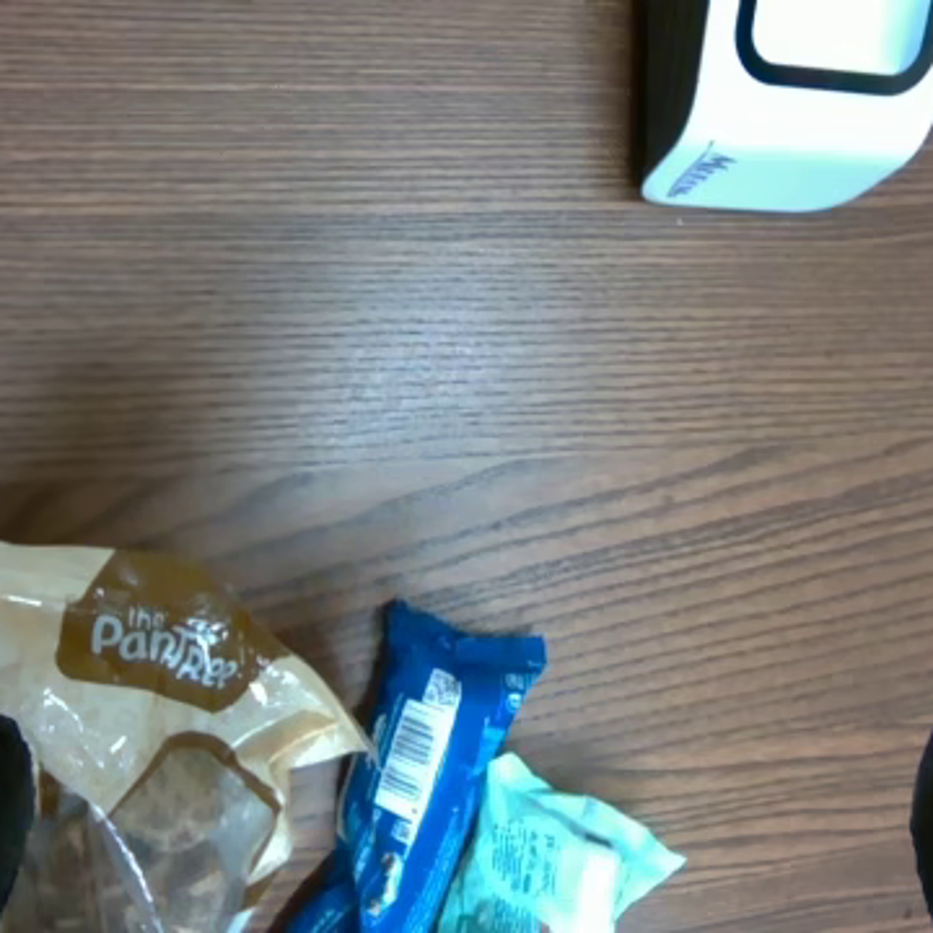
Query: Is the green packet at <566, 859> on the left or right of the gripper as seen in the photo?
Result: Right.
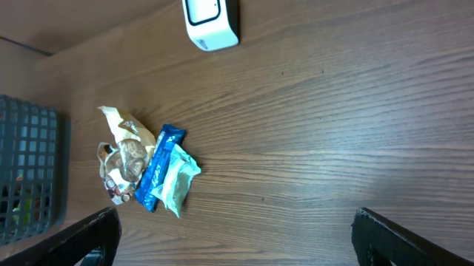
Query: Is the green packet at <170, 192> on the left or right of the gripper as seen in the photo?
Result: Left.
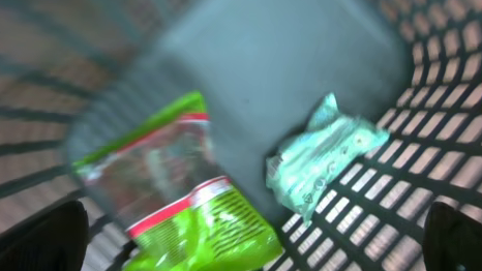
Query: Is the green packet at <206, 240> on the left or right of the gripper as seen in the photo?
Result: Left.
